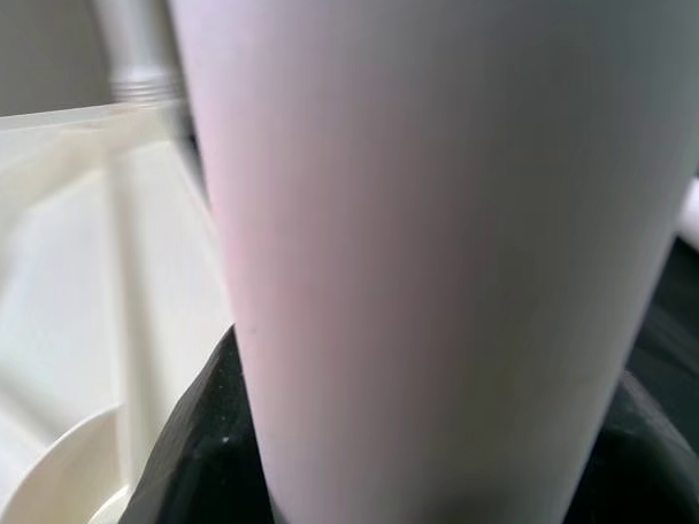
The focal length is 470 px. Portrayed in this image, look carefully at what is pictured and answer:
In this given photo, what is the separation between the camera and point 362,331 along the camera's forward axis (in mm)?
49

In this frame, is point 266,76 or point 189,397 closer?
point 266,76

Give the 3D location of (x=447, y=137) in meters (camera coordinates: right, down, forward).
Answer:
(0.009, -0.011, 0.040)

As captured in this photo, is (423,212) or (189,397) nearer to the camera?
(423,212)

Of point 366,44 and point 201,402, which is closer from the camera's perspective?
point 366,44

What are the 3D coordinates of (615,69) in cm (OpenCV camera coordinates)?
(2.3, -1.6, 4.0)

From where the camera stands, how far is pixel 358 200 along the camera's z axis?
0.043 meters

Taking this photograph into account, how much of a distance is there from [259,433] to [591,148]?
0.162 ft

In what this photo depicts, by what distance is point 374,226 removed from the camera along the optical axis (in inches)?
1.73

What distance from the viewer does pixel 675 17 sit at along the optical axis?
3.9 centimetres

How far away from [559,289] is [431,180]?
0.75 inches

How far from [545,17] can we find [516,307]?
0.027 metres

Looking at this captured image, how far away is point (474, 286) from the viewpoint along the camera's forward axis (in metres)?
0.047

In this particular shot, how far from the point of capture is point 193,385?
0.068 meters

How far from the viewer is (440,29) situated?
3.7cm

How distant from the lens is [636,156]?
0.146ft

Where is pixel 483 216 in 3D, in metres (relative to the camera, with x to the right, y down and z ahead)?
(0.013, -0.004, 0.043)

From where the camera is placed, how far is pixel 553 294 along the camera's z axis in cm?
4.9

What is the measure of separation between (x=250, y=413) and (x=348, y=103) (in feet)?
0.133
